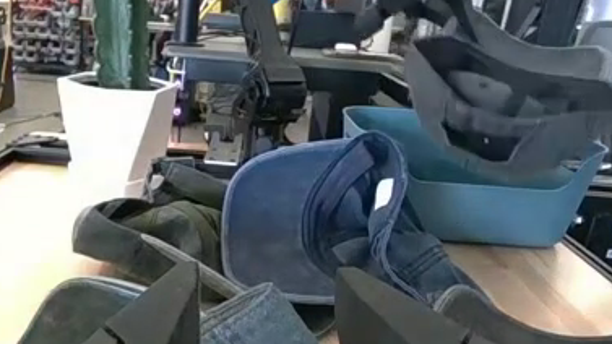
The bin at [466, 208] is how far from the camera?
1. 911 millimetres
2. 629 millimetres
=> 2
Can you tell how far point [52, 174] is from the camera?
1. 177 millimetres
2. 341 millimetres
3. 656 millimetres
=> 3
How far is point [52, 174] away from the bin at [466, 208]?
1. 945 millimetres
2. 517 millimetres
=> 2
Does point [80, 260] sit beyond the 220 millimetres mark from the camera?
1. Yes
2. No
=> 1
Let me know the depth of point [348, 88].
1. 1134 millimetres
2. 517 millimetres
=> 1
